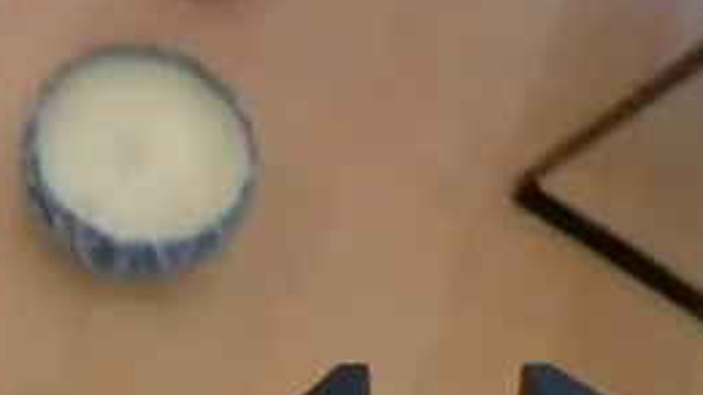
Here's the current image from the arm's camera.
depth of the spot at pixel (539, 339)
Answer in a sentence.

The photo places the spot at pixel (539, 339) at a depth of 11.6 in.

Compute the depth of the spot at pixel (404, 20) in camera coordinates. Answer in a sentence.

The spot at pixel (404, 20) appears at a camera distance of 12.6 in.

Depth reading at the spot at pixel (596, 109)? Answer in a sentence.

Seen from the camera, the spot at pixel (596, 109) lies at a depth of 13.3 in.

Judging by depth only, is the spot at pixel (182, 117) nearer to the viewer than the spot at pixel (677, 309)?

yep

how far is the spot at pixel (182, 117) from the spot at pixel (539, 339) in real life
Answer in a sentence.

The straight-line distance between the spot at pixel (539, 339) and the spot at pixel (182, 117) is 5.5 in.

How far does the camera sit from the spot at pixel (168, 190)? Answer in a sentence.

By my estimate, the spot at pixel (168, 190) is 9.3 in from the camera.

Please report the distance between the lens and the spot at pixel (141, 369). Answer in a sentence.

The range from the camera to the spot at pixel (141, 369) is 9.7 in.

